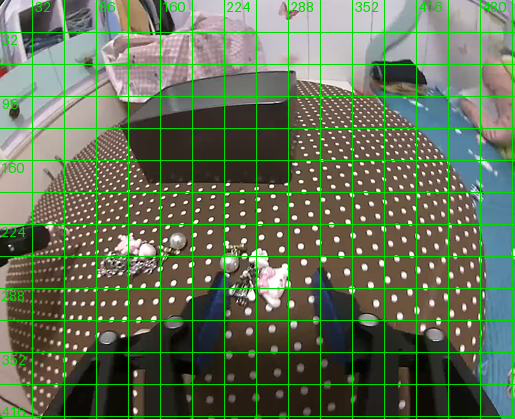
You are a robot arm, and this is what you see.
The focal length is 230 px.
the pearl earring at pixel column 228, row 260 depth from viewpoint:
5.2 inches
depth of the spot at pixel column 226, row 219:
6.5 inches
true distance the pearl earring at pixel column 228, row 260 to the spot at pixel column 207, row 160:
3.4 inches
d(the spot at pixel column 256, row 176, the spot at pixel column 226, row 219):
1.7 inches
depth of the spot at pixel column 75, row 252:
6.5 inches
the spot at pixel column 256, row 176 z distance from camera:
7.2 inches
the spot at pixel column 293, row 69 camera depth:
52.1 inches
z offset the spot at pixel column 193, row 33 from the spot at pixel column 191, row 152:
18.9 inches
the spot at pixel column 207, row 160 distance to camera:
7.0 inches
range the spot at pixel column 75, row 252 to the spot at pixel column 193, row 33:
33.9 inches
